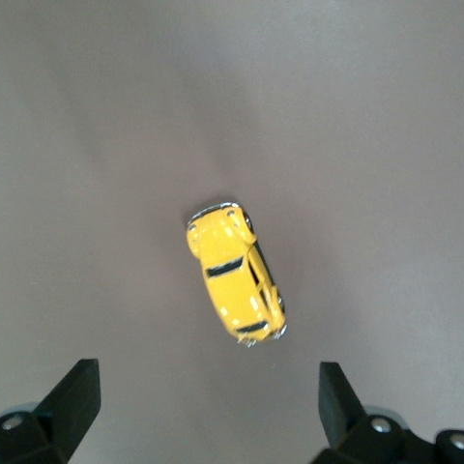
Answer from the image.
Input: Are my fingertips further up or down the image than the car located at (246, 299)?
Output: In the image, the fingertips appear further down.
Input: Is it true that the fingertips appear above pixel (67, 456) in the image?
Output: Yes.
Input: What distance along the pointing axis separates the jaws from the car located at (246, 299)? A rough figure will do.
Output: Approximately 4 in.
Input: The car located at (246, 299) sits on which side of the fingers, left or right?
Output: Should be right.
